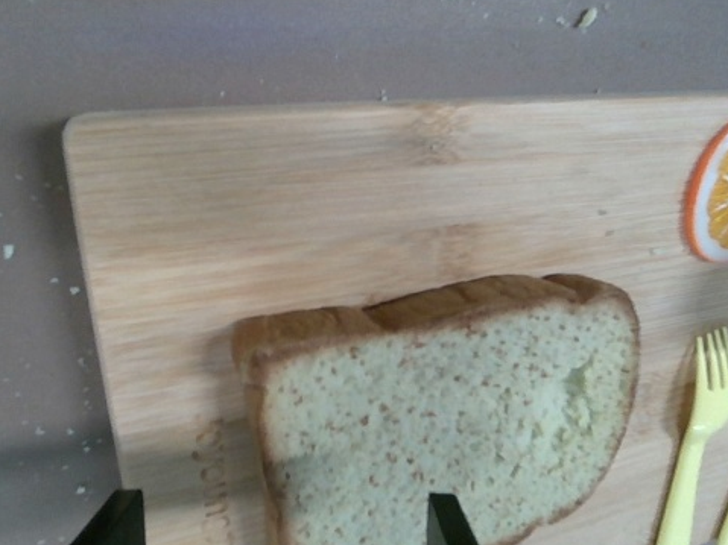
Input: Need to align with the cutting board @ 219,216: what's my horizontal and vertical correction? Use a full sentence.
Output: For the TCP to aim directly at the cutting board, the required in-plane correction is 1.8 centimetres left and 8.3 centimetres up.
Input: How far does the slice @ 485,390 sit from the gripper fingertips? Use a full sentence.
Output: The Euclidean distance from the gripper fingertips to the slice @ 485,390 is 7.3 centimetres.
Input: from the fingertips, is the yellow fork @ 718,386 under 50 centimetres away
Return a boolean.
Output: True
